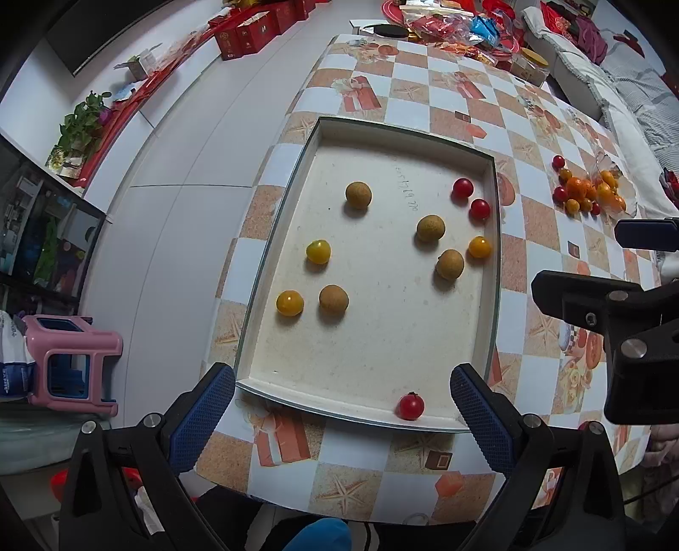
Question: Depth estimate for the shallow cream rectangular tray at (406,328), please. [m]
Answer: 0.231 meters.

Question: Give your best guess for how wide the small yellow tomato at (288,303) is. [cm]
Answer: My estimate is 2.4 centimeters.

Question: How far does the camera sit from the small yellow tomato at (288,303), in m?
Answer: 0.223 meters from the camera.

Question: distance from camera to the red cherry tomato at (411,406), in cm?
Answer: Roughly 19.9 centimeters from the viewpoint.

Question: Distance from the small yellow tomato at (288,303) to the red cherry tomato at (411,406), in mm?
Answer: roughly 137 millimeters

